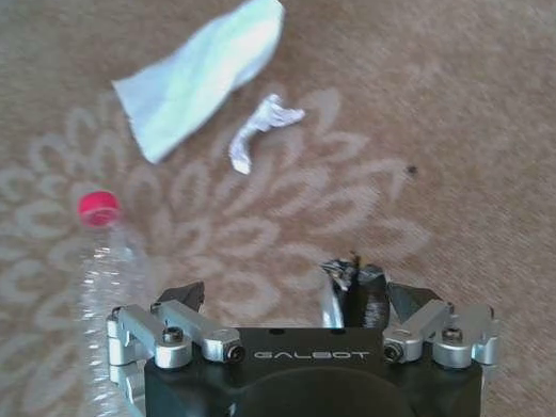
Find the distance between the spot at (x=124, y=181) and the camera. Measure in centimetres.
39.4 centimetres or so.
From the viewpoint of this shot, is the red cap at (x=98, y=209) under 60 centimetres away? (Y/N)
Y
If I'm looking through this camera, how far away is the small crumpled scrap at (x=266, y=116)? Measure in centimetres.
About 37.2 centimetres from the camera.
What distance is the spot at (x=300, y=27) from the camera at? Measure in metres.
0.427 metres.
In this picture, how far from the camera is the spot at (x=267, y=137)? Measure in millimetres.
It's 383 millimetres away.
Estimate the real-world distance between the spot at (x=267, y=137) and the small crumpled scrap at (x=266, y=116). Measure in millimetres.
I get 20 millimetres.
